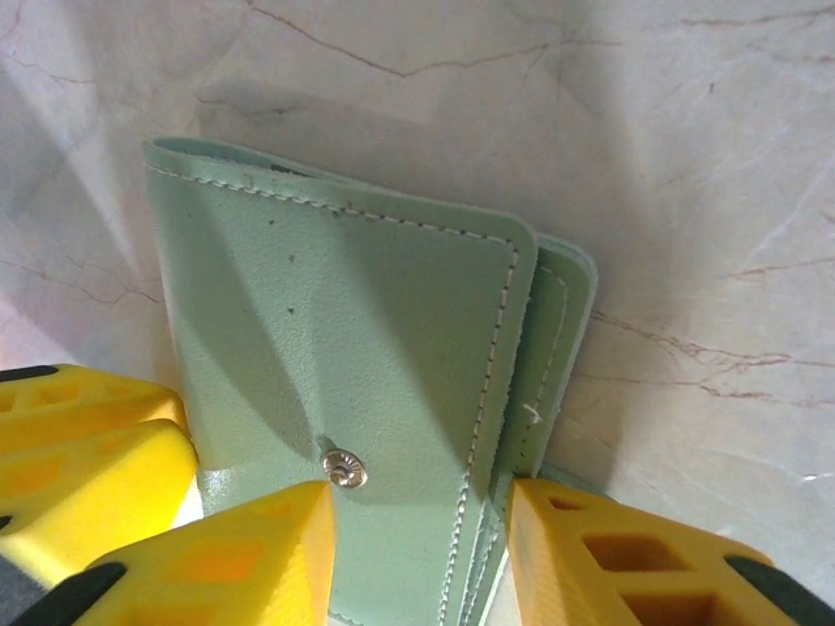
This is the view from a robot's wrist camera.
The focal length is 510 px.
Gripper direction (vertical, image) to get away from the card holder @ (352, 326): down.
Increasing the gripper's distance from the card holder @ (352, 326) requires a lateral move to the right.
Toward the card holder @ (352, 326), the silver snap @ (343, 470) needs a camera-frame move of 4 millimeters right, 29 millimeters up and 16 millimeters back.
